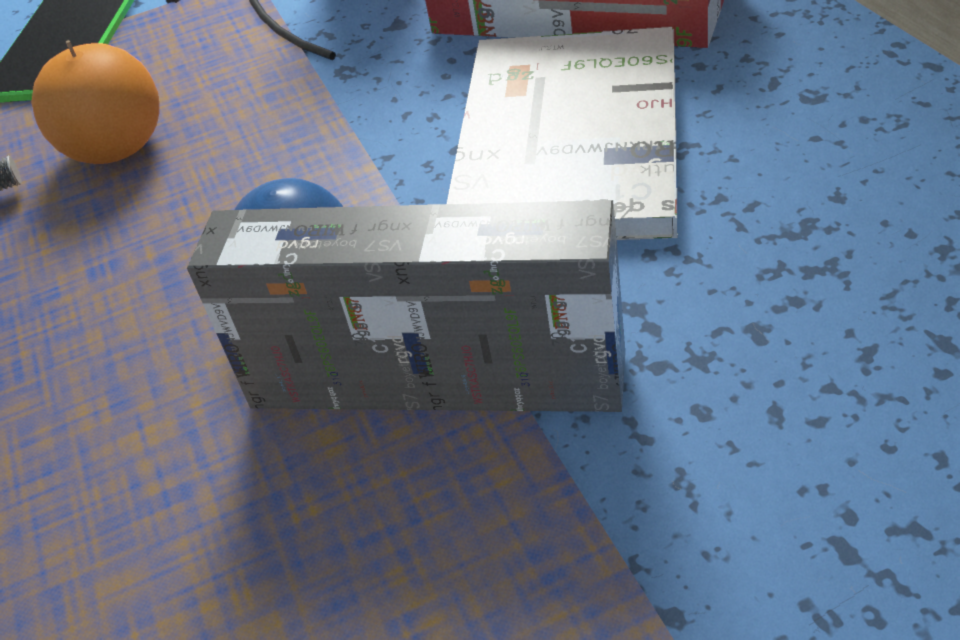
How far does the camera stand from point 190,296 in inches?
24.50

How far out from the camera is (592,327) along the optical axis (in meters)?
0.482

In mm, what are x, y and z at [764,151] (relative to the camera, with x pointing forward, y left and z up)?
(640, -162, 96)

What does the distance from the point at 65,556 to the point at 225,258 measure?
0.156 metres

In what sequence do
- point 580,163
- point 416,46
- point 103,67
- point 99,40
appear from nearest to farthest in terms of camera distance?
point 580,163, point 103,67, point 416,46, point 99,40

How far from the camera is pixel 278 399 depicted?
1.797 feet

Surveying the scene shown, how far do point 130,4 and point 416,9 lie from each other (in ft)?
0.762

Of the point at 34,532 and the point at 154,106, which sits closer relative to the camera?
the point at 34,532

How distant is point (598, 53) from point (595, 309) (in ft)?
0.936

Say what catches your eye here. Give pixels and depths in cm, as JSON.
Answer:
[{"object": "book", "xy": [574, 126], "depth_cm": 65.7}]

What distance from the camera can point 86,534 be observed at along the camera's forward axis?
1.696ft

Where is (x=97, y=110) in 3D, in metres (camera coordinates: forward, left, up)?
(0.676, 0.230, 0.126)

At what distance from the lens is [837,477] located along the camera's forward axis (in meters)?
0.481

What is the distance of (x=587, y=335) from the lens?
486 mm

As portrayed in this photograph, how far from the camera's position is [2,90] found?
79.3 cm

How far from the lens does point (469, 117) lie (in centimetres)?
67.9

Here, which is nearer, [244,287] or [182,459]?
[244,287]

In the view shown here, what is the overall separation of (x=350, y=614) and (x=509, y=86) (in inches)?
14.10
